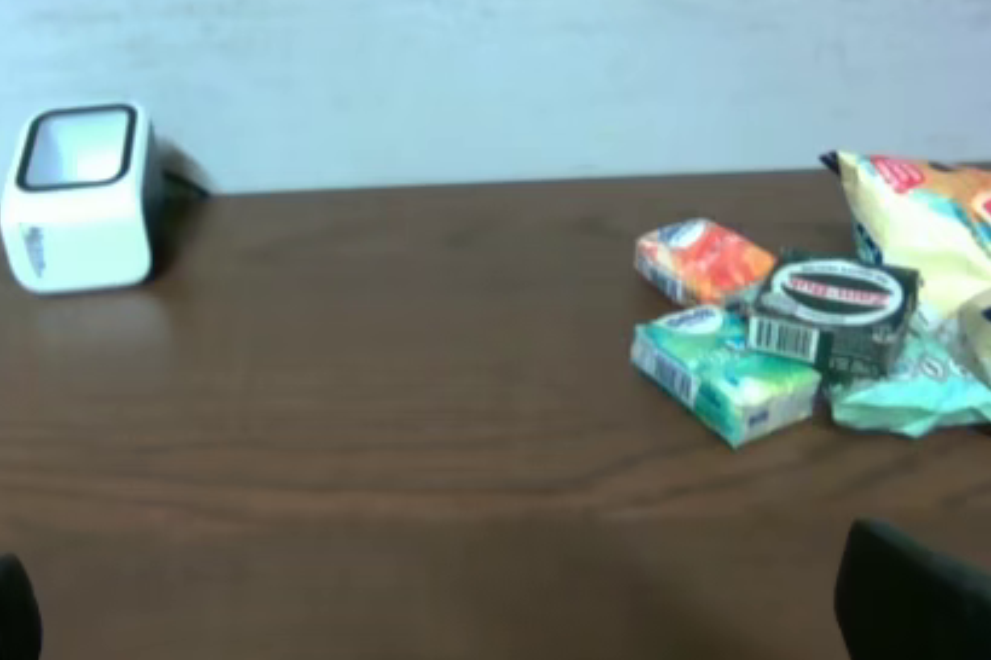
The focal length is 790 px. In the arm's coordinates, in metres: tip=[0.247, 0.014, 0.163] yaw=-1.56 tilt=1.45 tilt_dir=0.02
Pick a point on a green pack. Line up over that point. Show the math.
Green pack: at (750, 390)
Spot straight below the gripper: below the image
Offset right in the image: about 0.139 m
Offset up in the image: about 0.224 m
Image right, in the arm's axes = (cos(yaw), sin(yaw)) = (cos(-1.56), sin(-1.56)) = (0.011, -1.000)
Image up, in the arm's axes = (-sin(yaw), cos(yaw)) = (1.000, 0.011)
Move = offset right * image right + offset up * image up = 0.139 * (0.011, -1.000) + 0.224 * (1.000, 0.011) = (0.226, -0.137) m
Target = tip + move = (0.247, 0.014) + (0.226, -0.137) = (0.473, -0.123) m
Distance to move = sqrt(0.226^2 + (-0.137)^2) = 0.264 m
Lined up before moving (within 0.02 m)? 0.264 >= 0.02, so no
